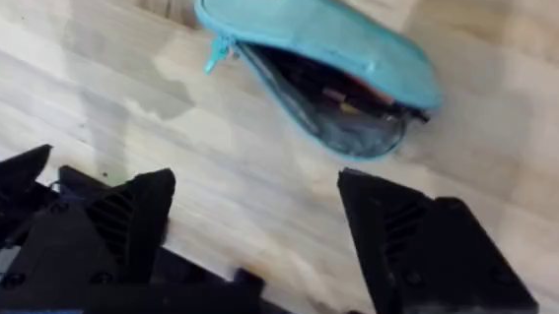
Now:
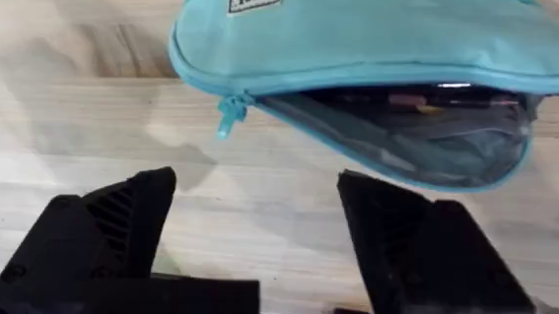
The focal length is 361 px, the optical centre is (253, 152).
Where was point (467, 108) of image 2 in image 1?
[369, 115]
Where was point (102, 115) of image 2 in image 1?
[126, 35]
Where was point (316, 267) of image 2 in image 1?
[237, 223]
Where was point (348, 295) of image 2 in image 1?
[253, 258]
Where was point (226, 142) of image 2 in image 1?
[208, 89]
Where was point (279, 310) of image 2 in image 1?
[195, 255]
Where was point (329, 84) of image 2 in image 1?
[282, 48]
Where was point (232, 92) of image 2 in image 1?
[223, 32]
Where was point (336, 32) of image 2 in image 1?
[299, 23]
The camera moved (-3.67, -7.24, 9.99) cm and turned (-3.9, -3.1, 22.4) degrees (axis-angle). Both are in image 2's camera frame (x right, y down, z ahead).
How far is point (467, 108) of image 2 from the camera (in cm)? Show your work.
Match in image 1: (369, 115)
Lens distortion: small
Corrected for the turn = (369, 115) rotated by (3.9, 3.1, -22.4) degrees = (364, 43)
Parallax in x = 364 - 467 = -103 px
Pixels from centre = 364 - 253 = 111 px
Depth = (focal length * move right - pixels from centre * move ahead) / parallax = (361 * (-3.67) - 111 * 9.99) / (-103) = (-1324.87 - 1108.89) / (-103) = -2433.76 / (-103) = 23.6 cm
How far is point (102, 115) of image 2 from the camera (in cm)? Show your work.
Match in image 1: (126, 35)
Lens distortion: small
Corrected for the turn = (126, 35) rotated by (3.9, 3.1, -22.4) degrees = (105, 65)
Parallax in y = 65 - 115 = -50 px
Pixels from centre = 65 - 152 = -87 px
Depth = (focal length * move down - pixels from centre * move ahead) / parallax = (361 * (-7.24) - (-87) * 9.99) / (-50) = (-2613.64 - (-869.13)) / (-50) = -1744.51 / (-50) = 34.9 cm
